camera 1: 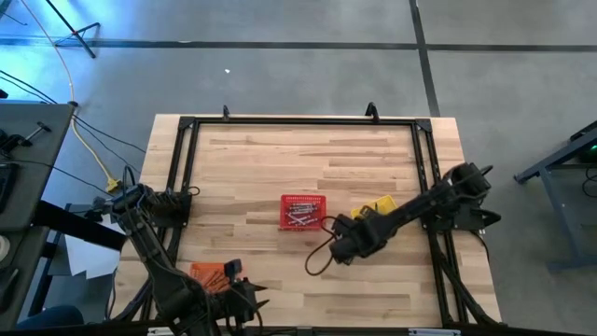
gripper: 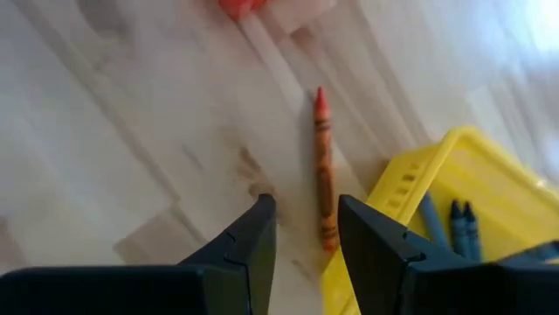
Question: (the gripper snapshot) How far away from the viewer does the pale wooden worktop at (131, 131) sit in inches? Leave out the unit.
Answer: 5.8

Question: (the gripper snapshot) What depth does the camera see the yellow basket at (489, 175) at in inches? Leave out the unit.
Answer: 5.4

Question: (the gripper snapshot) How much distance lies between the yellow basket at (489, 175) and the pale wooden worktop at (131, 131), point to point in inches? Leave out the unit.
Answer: 7.2

